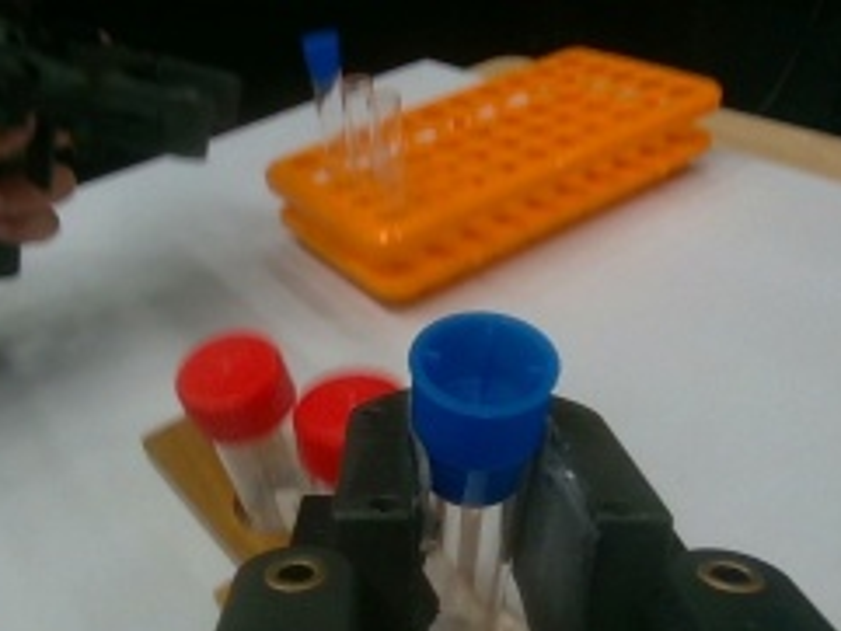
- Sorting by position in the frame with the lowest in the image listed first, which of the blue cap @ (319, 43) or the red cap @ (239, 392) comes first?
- the red cap
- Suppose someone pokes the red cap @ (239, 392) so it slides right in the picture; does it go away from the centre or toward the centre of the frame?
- toward the centre
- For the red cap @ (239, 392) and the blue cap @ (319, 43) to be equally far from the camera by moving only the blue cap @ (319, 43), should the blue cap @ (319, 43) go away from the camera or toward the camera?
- toward the camera
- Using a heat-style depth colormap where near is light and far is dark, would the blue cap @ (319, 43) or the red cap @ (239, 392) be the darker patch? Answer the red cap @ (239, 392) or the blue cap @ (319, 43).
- the blue cap
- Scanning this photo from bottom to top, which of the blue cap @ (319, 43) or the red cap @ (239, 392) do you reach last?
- the blue cap
